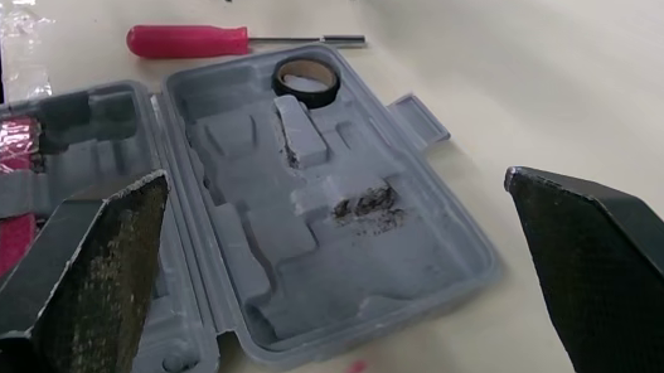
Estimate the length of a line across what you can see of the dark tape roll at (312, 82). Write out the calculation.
Physical span ~ 4.4 cm
Opposite edges: (277, 67), (337, 94)
Apparent span = sqrt((337 - 277)**2 + (94 - 67)**2) = 66 px
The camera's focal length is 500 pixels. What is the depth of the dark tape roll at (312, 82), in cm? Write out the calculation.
Depth = focal length * physical span / apparent span = 500 * 4.4 / 66 = 33.3 cm
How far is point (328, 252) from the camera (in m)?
0.243
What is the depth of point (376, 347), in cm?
20.9
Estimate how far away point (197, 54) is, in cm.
35.7
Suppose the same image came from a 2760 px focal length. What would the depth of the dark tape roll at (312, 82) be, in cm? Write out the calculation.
Depth = focal length * physical span / apparent span = 2760 * 4.4 / 66 = 184.0 cm
